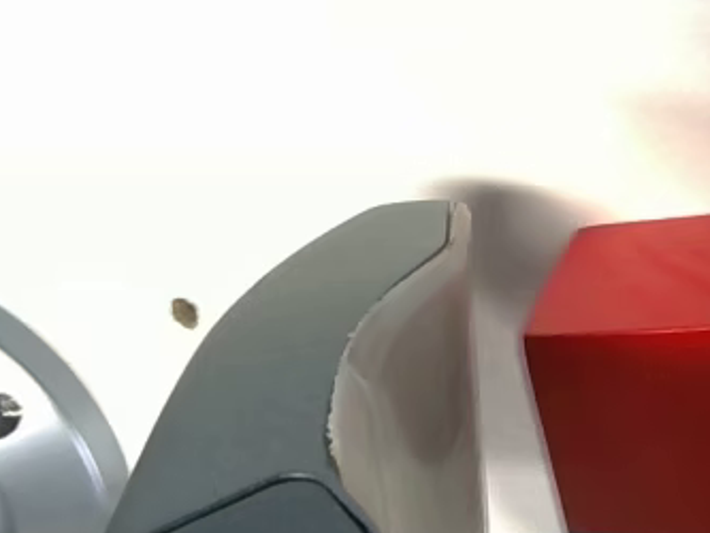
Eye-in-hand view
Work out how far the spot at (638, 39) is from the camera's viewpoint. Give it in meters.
around 0.132 m
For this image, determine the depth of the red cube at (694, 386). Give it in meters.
around 0.109 m
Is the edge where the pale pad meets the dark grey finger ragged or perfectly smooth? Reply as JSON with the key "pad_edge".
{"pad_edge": "ragged"}
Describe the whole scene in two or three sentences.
A dark grey gripper finger with a pale, smooth-looking pad reaches up from the bottom of the view, beside a glossy red block at the right edge. The background is a bright white surface with a small brown speck on it. Part of a rounded silver and grey object shows at the lower left.
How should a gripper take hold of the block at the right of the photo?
Squeeze it gently by opposite flat sides.
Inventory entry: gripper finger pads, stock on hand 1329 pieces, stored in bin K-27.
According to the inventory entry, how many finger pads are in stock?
There are 1329 pieces in stock.
